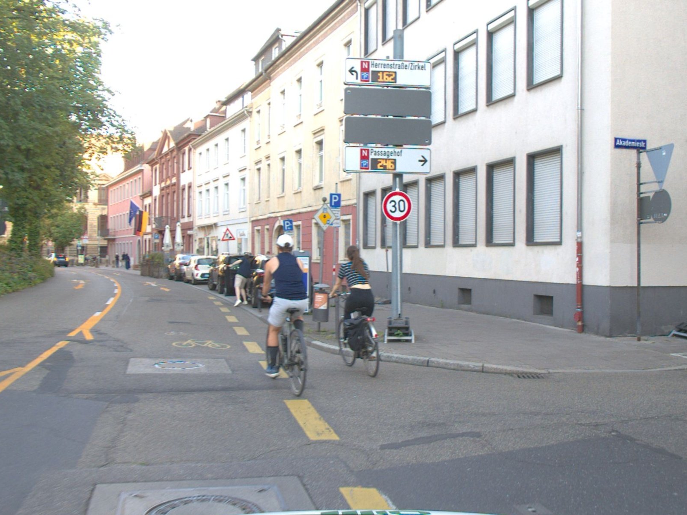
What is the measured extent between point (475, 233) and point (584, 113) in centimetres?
538

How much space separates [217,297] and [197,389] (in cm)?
1949

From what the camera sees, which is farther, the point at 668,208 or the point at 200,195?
the point at 200,195

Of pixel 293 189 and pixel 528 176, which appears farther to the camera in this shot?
pixel 293 189

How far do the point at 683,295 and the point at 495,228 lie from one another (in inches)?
201

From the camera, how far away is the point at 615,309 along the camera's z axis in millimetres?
13610

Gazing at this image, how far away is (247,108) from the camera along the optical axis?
142 ft

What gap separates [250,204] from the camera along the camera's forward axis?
43750mm

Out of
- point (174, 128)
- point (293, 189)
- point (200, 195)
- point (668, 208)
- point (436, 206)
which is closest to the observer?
point (668, 208)

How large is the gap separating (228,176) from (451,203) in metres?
31.3

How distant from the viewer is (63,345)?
10975mm

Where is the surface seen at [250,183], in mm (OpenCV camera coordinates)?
(-5845, -4479, 43747)

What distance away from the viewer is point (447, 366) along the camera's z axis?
426 inches

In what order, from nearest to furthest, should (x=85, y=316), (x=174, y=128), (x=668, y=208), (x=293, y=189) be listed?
(x=668, y=208) → (x=85, y=316) → (x=293, y=189) → (x=174, y=128)

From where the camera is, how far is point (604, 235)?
545 inches

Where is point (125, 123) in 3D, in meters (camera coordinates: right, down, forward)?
(-8.55, -5.01, 27.07)

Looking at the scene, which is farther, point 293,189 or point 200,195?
point 200,195

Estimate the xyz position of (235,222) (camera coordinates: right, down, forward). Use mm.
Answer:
(-7395, -2241, 47207)

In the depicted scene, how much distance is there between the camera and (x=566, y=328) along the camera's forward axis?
1464 cm

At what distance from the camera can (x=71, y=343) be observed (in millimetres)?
11311

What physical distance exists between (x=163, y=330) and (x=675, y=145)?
33.8ft

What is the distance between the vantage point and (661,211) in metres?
12.8

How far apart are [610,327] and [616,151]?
10.8 ft
